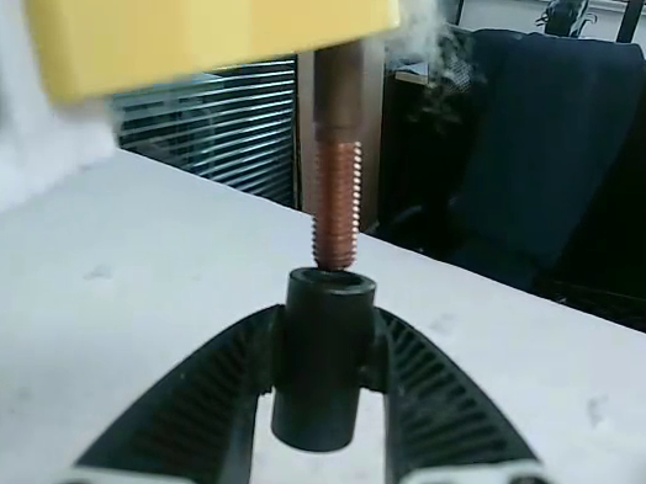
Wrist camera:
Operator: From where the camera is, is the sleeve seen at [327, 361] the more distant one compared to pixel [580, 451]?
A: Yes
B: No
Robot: B
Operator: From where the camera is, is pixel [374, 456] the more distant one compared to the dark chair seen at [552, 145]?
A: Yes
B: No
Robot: B
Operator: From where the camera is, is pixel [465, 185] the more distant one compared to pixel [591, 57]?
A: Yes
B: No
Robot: A
